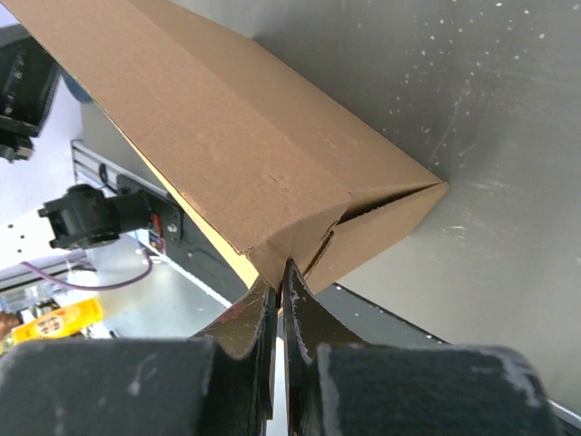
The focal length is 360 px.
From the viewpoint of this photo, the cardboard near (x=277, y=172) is 13.7 centimetres away.
